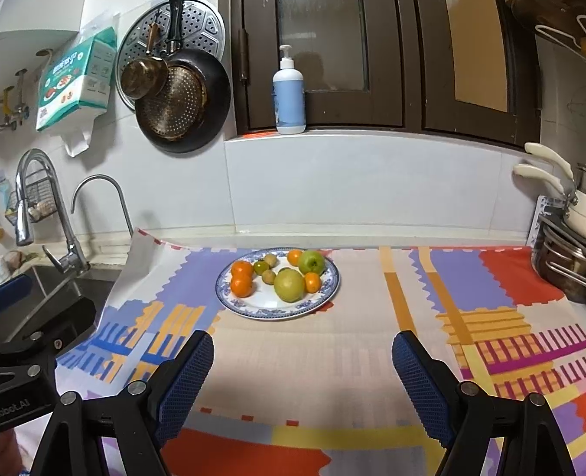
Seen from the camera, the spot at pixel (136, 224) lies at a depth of 61.9 cm.
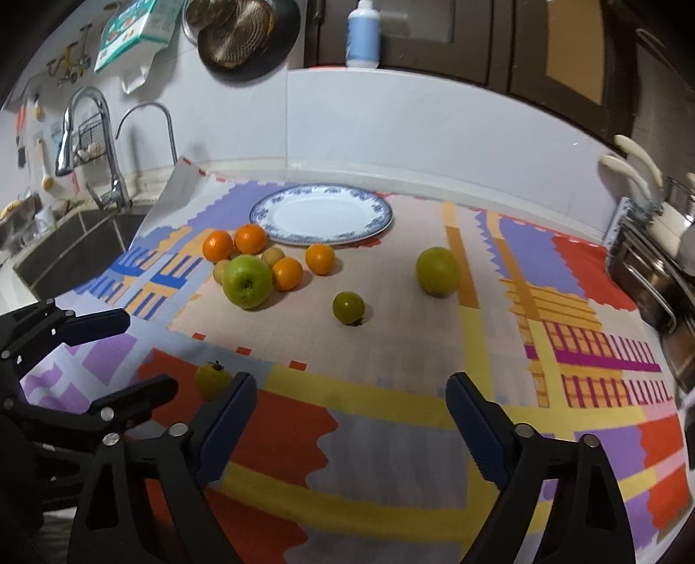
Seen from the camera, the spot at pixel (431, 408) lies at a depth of 18.1 cm.
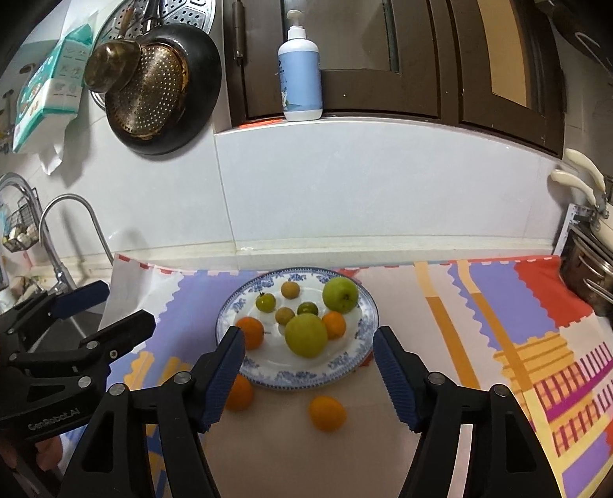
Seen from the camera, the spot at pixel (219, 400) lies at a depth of 7.1 cm.
